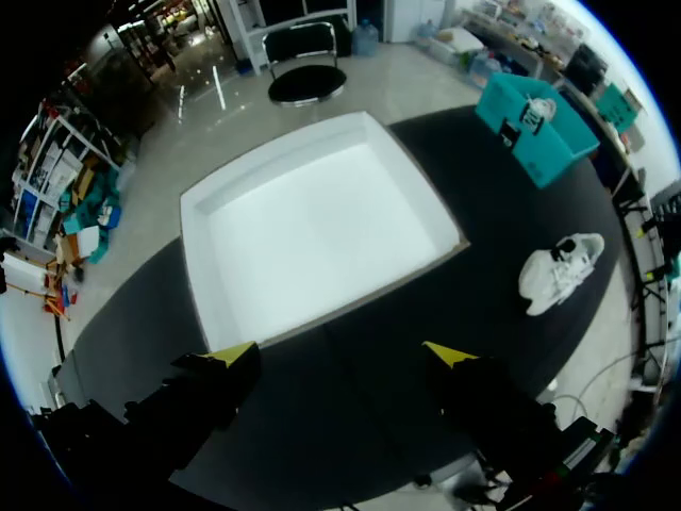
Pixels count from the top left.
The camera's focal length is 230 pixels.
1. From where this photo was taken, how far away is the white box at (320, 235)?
I'd say 15.2 in.
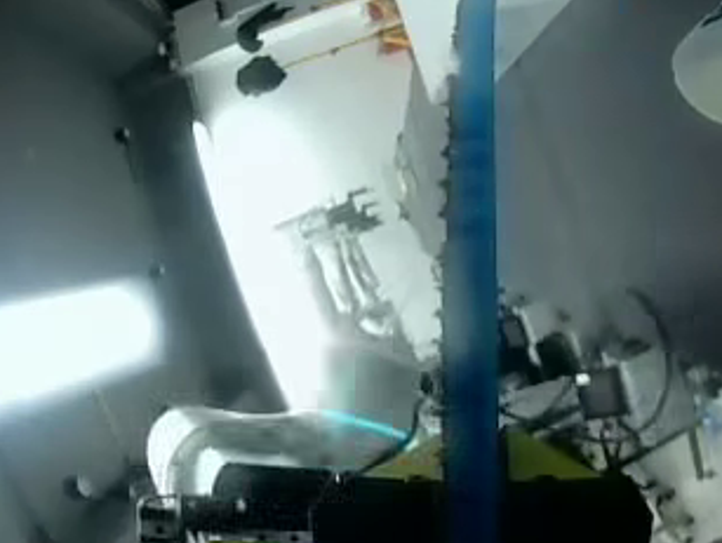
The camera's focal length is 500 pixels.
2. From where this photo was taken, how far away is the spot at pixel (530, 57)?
I'd say 21.1 in.
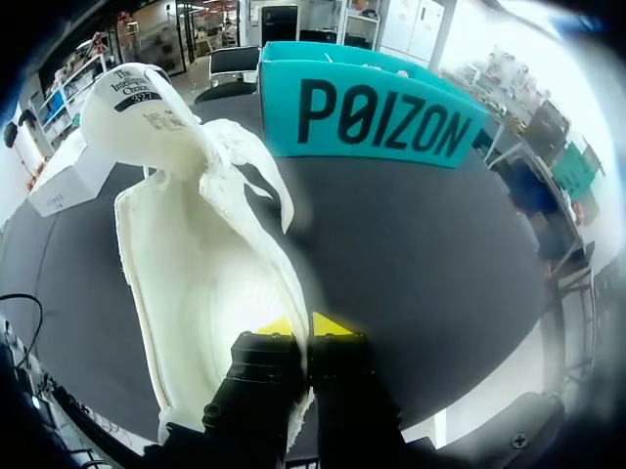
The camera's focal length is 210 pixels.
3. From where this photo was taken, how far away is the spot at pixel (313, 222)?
I'd say 9.8 in.
